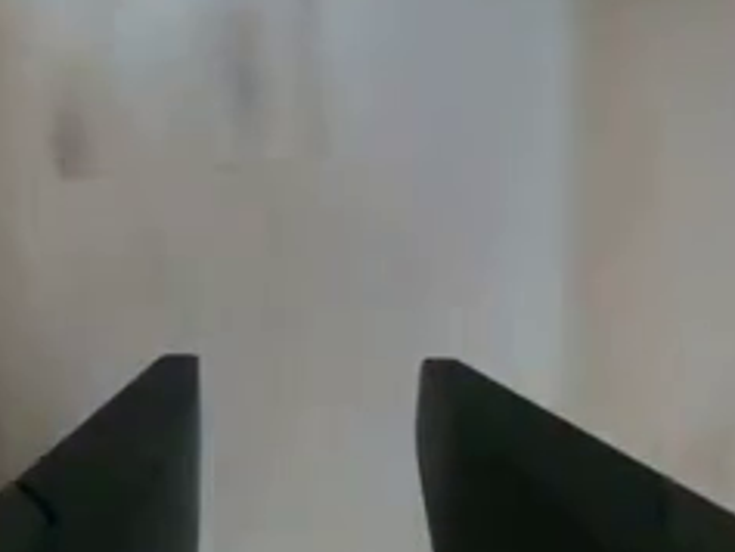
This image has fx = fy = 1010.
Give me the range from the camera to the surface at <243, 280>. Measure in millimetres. 153 millimetres.
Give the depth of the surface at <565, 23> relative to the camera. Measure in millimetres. 164 millimetres.
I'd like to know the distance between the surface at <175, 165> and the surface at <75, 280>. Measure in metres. 0.022 metres.
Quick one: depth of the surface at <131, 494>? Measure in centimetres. 7.2 centimetres.
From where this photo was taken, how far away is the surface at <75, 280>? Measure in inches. 5.6 inches.
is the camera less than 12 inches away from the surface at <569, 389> Yep.
